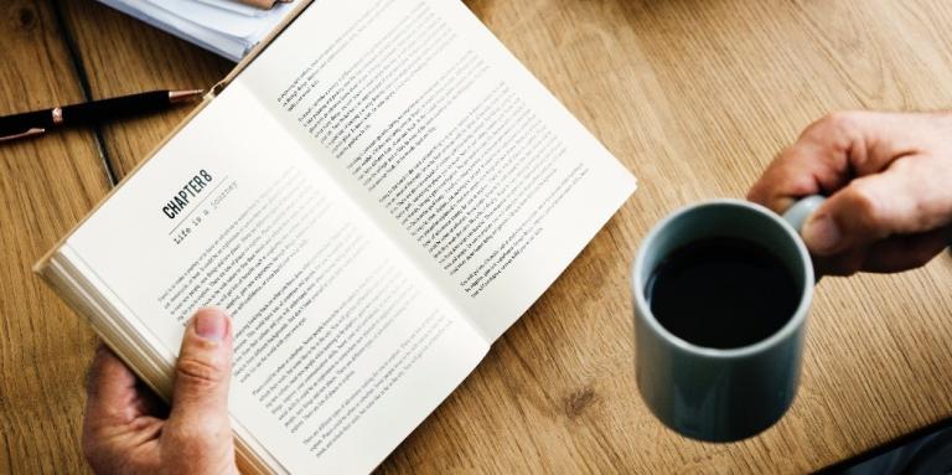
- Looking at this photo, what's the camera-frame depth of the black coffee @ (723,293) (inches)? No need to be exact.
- ~27 inches
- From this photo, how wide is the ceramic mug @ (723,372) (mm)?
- ~76 millimetres
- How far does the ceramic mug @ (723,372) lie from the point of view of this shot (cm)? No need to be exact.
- ~62 centimetres
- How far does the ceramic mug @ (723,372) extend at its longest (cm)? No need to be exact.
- ~11 centimetres
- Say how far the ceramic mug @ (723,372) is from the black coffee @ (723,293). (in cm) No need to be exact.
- ~7 centimetres
